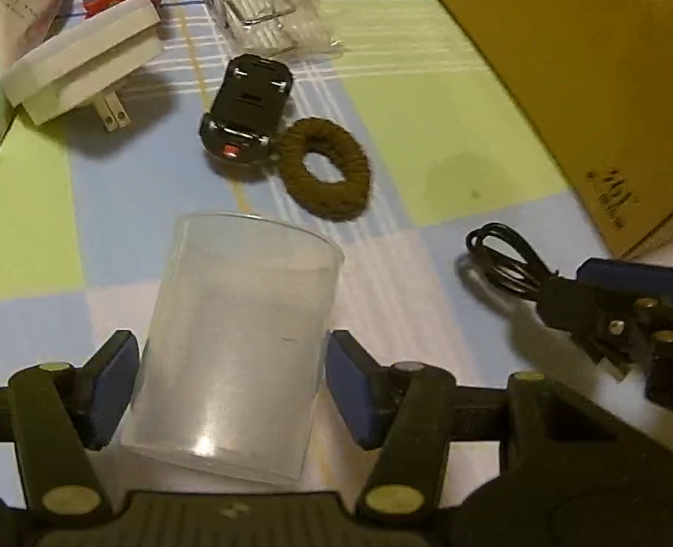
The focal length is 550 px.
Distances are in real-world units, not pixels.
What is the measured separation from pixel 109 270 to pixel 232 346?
0.305 feet

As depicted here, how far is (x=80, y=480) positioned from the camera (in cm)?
6.4

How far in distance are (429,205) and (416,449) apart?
0.654 feet

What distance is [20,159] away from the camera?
213mm

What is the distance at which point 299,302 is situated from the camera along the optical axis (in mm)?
146

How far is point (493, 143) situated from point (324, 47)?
11.2 cm

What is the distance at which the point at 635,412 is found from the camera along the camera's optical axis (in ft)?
0.805

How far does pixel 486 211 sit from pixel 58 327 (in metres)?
0.206

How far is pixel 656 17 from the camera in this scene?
0.212m

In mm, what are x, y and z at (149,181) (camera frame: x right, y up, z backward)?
(-81, 39, -228)

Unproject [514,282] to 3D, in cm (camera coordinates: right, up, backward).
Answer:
(7.5, -0.5, -22.4)

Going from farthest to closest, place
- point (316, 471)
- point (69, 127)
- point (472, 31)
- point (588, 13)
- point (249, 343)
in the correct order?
1. point (472, 31)
2. point (588, 13)
3. point (69, 127)
4. point (316, 471)
5. point (249, 343)

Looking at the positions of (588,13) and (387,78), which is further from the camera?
(387,78)

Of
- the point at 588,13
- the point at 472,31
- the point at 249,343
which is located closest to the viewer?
the point at 249,343

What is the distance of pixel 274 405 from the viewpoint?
0.443 ft

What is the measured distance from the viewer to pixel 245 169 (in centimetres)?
24.5

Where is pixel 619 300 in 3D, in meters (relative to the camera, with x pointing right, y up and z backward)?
(0.101, -0.012, -0.178)

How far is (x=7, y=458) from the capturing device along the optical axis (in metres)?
0.157

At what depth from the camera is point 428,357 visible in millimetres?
227

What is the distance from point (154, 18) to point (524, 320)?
21.3 cm

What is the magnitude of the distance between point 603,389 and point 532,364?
0.045 m

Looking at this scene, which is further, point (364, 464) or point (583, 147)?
point (583, 147)

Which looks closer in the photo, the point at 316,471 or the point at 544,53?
the point at 316,471
